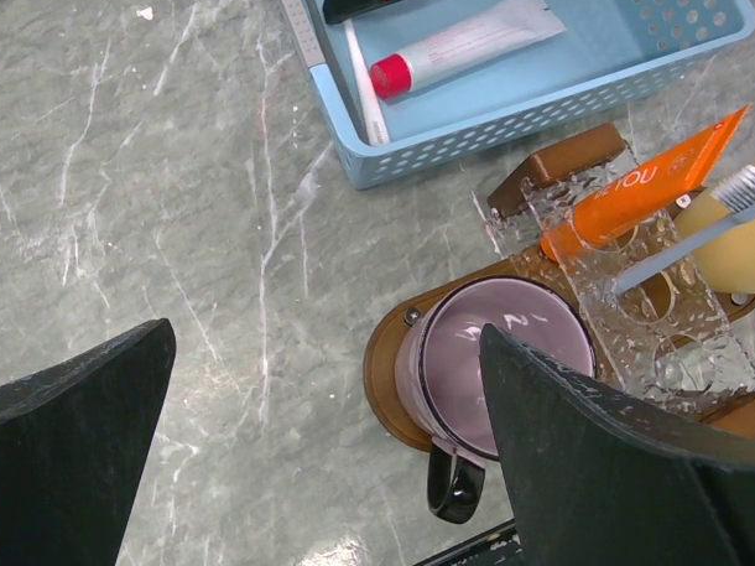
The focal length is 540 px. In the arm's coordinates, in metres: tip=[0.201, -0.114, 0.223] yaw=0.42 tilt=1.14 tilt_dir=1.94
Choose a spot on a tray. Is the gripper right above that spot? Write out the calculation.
Tray: pixel (651, 20)
Spot straight below the gripper: (300, 378)
Gap right in the image ≈ 0.264 m
Gap up in the image ≈ 0.277 m
Image right, in the arm's axes = (cos(yaw), sin(yaw)) = (cos(0.42), sin(0.42)) = (0.913, 0.408)
Image up, in the arm's axes = (-sin(yaw), cos(yaw)) = (-0.408, 0.913)
Move = gap right × image right + gap up × image up = 0.264 × (0.913, 0.408) + 0.277 × (-0.408, 0.913) = (0.128, 0.361) m
Target = tip + move = (0.201, -0.114) + (0.128, 0.361) = (0.329, 0.247) m
Length of the move = √(0.128² + 0.361²) = 0.383 m
Lined up (within 0.02 m)? 0.383 ≥ 0.02, so no
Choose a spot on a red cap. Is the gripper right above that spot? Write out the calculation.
Red cap: pixel (389, 73)
Spot straight below the gripper: (300, 378)
Gap right in the image ≈ 0.055 m
Gap up in the image ≈ 0.211 m
Image right, in the arm's axes = (cos(yaw), sin(yaw)) = (cos(0.42), sin(0.42)) = (0.913, 0.408)
Image up, in the arm's axes = (-sin(yaw), cos(yaw)) = (-0.408, 0.913)
Move = gap right × image right + gap up × image up = 0.055 × (0.913, 0.408) + 0.211 × (-0.408, 0.913) = (-0.036, 0.215) m
Target = tip + move = (0.201, -0.114) + (-0.036, 0.215) = (0.165, 0.101) m
Length of the move = √((-0.036)² + 0.215²) = 0.218 m
Lined up (within 0.02 m)? 0.218 ≥ 0.02, so no
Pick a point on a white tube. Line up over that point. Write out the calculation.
White tube: pixel (516, 21)
Spot straight below the gripper: (300, 378)
Gap right in the image ≈ 0.157 m
Gap up in the image ≈ 0.271 m
Image right, in the arm's axes = (cos(yaw), sin(yaw)) = (cos(0.42), sin(0.42)) = (0.913, 0.408)
Image up, in the arm's axes = (-sin(yaw), cos(yaw)) = (-0.408, 0.913)
Move = gap right × image right + gap up × image up = 0.157 × (0.913, 0.408) + 0.271 × (-0.408, 0.913) = (0.033, 0.311) m
Target = tip + move = (0.201, -0.114) + (0.033, 0.311) = (0.234, 0.197) m
Length of the move = √(0.033² + 0.311²) = 0.313 m
Lined up already (within 0.02 m)? 0.313 ≥ 0.02, so no
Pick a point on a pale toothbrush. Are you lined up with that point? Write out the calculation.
Pale toothbrush: pixel (750, 193)
Spot straight below the gripper: (300, 378)
Gap right in the image ≈ 0.150 m
Gap up in the image ≈ 0.054 m
Image right, in the arm's axes = (cos(yaw), sin(yaw)) = (cos(0.42), sin(0.42)) = (0.913, 0.408)
Image up, in the arm's axes = (-sin(yaw), cos(yaw)) = (-0.408, 0.913)
Move = gap right × image right + gap up × image up = 0.150 × (0.913, 0.408) + 0.054 × (-0.408, 0.913) = (0.115, 0.111) m
Target = tip + move = (0.201, -0.114) + (0.115, 0.111) = (0.316, -0.003) m
Length of the move = √(0.115² + 0.111²) = 0.160 m
Lined up (within 0.02 m)? 0.160 ≥ 0.02, so no
